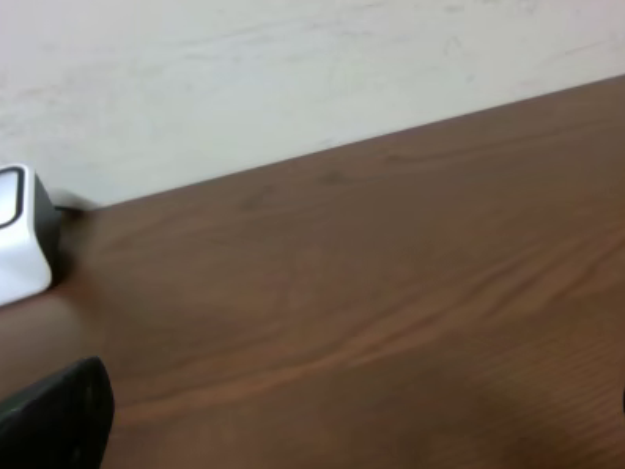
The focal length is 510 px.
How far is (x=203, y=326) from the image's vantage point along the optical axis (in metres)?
0.398

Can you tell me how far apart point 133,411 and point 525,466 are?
9.39 inches

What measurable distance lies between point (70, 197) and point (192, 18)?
0.812 feet

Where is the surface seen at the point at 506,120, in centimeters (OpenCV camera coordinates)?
(23.6, -13.9, 59.8)

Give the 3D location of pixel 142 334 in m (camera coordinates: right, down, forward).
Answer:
(-0.129, 0.076, 0.407)

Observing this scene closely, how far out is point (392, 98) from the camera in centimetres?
61.0

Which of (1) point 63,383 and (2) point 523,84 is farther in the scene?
(2) point 523,84

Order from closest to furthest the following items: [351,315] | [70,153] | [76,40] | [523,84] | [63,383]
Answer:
[63,383], [351,315], [76,40], [70,153], [523,84]

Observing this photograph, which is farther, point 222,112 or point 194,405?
point 222,112

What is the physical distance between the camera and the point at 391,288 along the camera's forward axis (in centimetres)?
38.6

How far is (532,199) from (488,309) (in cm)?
15.2

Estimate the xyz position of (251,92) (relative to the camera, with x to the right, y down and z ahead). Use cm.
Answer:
(-6.8, -16.1, 57.7)

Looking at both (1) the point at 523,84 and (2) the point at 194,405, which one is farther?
(1) the point at 523,84

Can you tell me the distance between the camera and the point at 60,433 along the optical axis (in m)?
0.084

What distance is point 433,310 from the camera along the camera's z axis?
0.355m

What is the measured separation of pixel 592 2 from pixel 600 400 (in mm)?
532

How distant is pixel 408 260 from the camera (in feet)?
1.350

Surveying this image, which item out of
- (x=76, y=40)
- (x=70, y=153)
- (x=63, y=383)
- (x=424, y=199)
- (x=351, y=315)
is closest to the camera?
(x=63, y=383)

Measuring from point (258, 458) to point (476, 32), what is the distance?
52.1cm

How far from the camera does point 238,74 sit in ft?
1.857

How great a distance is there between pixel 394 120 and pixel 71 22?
36.2cm

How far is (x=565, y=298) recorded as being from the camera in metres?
0.336

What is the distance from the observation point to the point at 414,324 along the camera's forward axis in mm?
348
